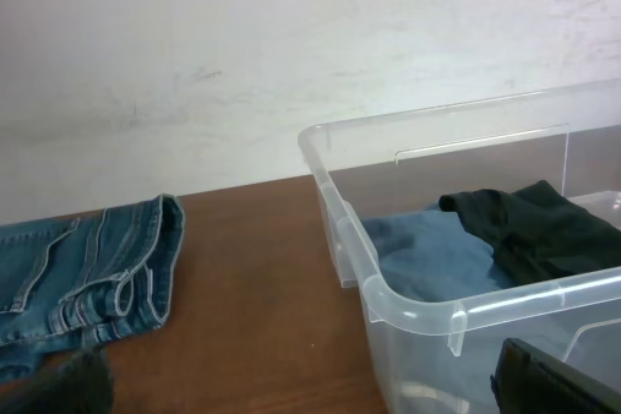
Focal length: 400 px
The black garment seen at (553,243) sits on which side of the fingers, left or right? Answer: Looks like right.
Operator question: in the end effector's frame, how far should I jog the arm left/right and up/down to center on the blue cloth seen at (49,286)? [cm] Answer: It's 24.1 cm left and 14.4 cm down in the gripper's frame.
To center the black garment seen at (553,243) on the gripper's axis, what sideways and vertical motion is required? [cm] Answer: You'd move 20.3 cm right and 8.7 cm down.
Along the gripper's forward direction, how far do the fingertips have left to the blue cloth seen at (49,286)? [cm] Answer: Around 23.3 cm forward.
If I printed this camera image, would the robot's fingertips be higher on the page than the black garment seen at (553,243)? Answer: No.
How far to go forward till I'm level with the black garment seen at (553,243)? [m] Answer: Roughly 0.215 m.
